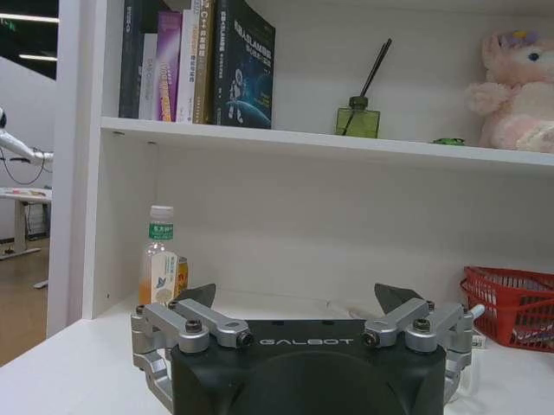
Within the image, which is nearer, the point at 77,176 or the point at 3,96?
the point at 77,176

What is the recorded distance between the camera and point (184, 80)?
23.16 inches

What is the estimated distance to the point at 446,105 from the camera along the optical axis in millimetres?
739

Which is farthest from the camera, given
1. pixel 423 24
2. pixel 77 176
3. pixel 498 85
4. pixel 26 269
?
pixel 26 269

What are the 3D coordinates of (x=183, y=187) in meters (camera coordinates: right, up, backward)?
(-0.220, 0.060, -0.782)

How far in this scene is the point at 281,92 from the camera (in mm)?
750

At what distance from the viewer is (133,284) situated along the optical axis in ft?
2.34

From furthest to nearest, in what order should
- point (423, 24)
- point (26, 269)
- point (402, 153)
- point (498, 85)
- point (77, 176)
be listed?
point (26, 269) → point (77, 176) → point (423, 24) → point (498, 85) → point (402, 153)

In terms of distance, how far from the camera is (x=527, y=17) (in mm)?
712

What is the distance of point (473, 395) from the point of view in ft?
1.49

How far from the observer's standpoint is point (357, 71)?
0.74 metres

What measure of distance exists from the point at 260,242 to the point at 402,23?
568 mm

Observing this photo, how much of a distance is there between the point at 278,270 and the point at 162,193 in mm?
321

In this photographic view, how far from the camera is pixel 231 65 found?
0.59 meters

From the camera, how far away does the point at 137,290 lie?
73.3cm

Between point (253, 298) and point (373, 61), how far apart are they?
0.58 meters

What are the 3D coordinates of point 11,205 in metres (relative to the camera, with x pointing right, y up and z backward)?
(-3.102, 0.096, -3.925)

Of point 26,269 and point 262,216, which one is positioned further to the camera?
point 26,269

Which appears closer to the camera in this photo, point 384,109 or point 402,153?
point 402,153

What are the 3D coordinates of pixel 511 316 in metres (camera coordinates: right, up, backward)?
(0.411, -0.182, -0.601)

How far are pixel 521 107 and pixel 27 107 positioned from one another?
5.11 meters

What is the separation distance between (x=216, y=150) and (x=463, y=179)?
0.55 metres

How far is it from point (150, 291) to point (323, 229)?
387 mm
